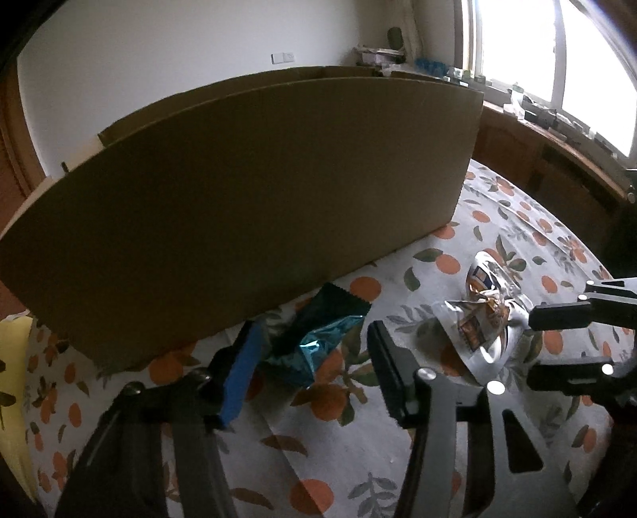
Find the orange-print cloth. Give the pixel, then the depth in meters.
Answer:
(398,438), 0.096 meters

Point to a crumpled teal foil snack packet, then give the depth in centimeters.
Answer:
(315, 347), 11.9 centimeters

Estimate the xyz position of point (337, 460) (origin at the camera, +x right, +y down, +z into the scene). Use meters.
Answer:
(0.010, 0.096, 0.091)

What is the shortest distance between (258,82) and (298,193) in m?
0.242

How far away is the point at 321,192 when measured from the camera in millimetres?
107

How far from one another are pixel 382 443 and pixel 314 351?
0.062 metres

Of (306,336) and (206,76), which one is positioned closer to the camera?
(306,336)

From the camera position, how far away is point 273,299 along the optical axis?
147mm

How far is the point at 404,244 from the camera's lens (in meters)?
0.180

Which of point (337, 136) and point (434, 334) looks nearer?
point (337, 136)

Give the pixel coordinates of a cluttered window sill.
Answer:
[538,108]

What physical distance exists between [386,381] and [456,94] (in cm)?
15.3

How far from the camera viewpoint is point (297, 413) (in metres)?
0.110

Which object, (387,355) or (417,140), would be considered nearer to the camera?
(387,355)

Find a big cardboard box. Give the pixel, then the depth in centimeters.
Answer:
[259, 199], 9.4 centimeters

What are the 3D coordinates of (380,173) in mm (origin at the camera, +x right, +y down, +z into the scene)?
(33, -47, 116)

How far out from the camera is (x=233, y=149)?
74mm

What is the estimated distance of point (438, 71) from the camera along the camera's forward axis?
1.158m

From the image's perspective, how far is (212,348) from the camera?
13.6 cm

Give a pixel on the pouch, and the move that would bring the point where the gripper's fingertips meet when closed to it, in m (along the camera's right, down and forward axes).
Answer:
(486, 319), offset (0.105, -0.001, -0.010)

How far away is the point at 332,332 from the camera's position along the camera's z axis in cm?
12.6

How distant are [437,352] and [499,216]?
185 mm
